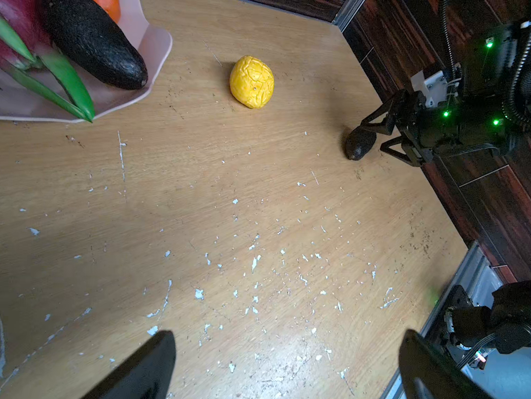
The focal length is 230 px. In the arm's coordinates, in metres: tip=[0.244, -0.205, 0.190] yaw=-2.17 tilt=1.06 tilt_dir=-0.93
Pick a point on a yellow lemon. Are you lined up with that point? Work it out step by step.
Yellow lemon: pixel (252, 77)
Going straight down, the gripper lands at: (189, 343)
Error right in the picture: about 0.019 m
Error up in the picture: about 0.321 m
Picture right, in the arm's axes = (cos(yaw), sin(yaw)) = (cos(-2.17), sin(-2.17)) = (-0.564, -0.826)
Picture up, in the arm's axes = (-sin(yaw), cos(yaw)) = (0.826, -0.564)
Move = error right * picture right + error up * picture up = 0.019 * (-0.564, -0.826) + 0.321 * (0.826, -0.564) = (0.254, -0.197) m
Goal = tip + move = (0.244, -0.205) + (0.254, -0.197) = (0.498, -0.402) m
Distance to move = sqrt(0.254^2 + (-0.197)^2) = 0.321 m
Lined up (within 0.02 m)? 0.321 >= 0.02, so no
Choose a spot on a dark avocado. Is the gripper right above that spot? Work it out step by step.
Dark avocado: pixel (81, 28)
Going straight down, the gripper lands at: (189, 343)
Error right in the picture: about -0.141 m
Error up in the picture: about 0.209 m
Picture right, in the arm's axes = (cos(yaw), sin(yaw)) = (cos(-2.17), sin(-2.17)) = (-0.564, -0.826)
Picture up, in the arm's axes = (-sin(yaw), cos(yaw)) = (0.826, -0.564)
Move = error right * picture right + error up * picture up = -0.141 * (-0.564, -0.826) + 0.209 * (0.826, -0.564) = (0.252, -0.001) m
Goal = tip + move = (0.244, -0.205) + (0.252, -0.001) = (0.496, -0.206) m
Distance to move = sqrt(0.252^2 + (-0.001)^2) = 0.252 m
Lined up (within 0.02 m)? 0.252 >= 0.02, so no
